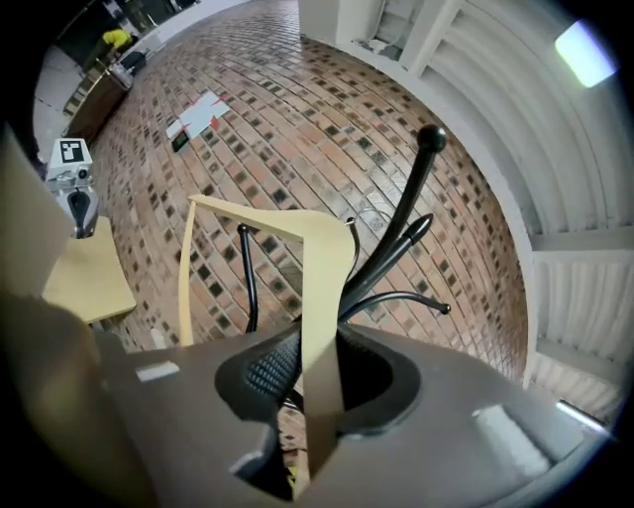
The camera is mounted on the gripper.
Operator: Please report the distance between the lens and pixel (x=207, y=285). No need to be exact.
Robot: It's roughly 44 cm from the lens.
Operator: Please report the distance between the lens and pixel (x=234, y=267). No need to be exact.
Robot: It's roughly 45 cm from the lens.
Operator: Please report the distance between the lens and pixel (x=215, y=239). No need to be exact.
Robot: It's roughly 44 cm from the lens.
Operator: Please report the distance between the lens and pixel (x=202, y=334). No need to be exact.
Robot: It's roughly 44 cm from the lens.
Operator: Please report the distance between the lens and pixel (x=237, y=308). No need to be exact.
Robot: It's roughly 44 cm from the lens.
Operator: Please report the distance between the lens and pixel (x=421, y=331). No need to be exact.
Robot: It's roughly 46 cm from the lens.
Operator: From the camera, how far is pixel (x=456, y=297)? No need to be exact.
Robot: I'd estimate 46 cm.
